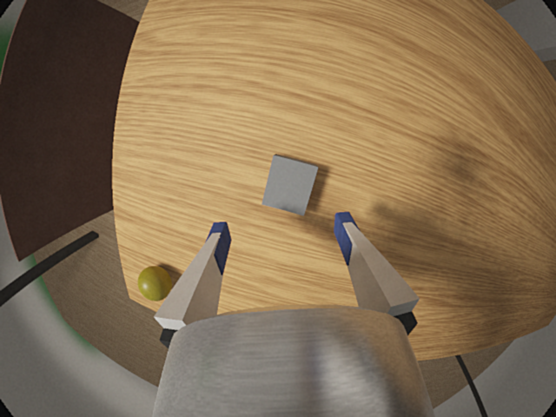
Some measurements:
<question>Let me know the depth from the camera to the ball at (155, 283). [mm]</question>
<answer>190 mm</answer>
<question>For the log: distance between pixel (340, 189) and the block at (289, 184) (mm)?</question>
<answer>47 mm</answer>
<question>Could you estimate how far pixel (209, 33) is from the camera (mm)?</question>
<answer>137 mm</answer>
